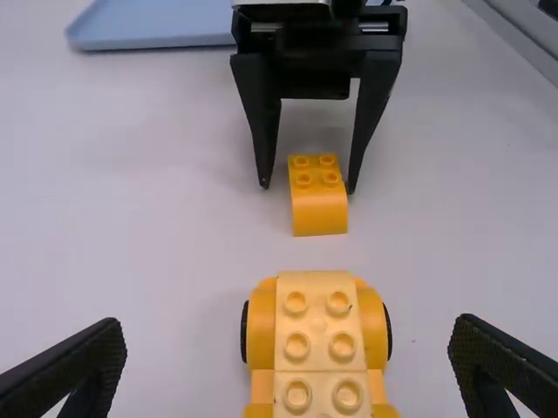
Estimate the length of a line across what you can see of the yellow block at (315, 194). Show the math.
Physical size ≈ 3.1 cm
Endpoints: (291, 196), (345, 192)
Size in pixels = √((345 − 291)² + (196 − 192)²) = 54 px
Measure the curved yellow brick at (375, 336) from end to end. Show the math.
Physical size ≈ 3.1 cm
Endpoints: (369, 288), (379, 368)
Size in pixels = √((379 − 369)² + (368 − 288)²) = 81 px
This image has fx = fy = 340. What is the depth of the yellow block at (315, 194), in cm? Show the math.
Depth = focal length × physical size / size in pixels = 340 × 3.1 / 54 = 19.5 cm
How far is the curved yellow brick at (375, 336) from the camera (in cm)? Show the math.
Depth = focal length × physical size / size in pixels = 340 × 3.1 / 81 = 13.0 cm
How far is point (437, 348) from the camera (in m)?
0.157
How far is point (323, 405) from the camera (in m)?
0.110
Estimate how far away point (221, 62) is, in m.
0.351
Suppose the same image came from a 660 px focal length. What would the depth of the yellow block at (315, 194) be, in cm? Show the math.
Depth = focal length × physical size / size in pixels = 660 × 3.1 / 54 = 37.9 cm
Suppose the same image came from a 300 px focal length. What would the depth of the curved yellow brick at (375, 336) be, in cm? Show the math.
Depth = focal length × physical size / size in pixels = 300 × 3.1 / 81 = 11.5 cm
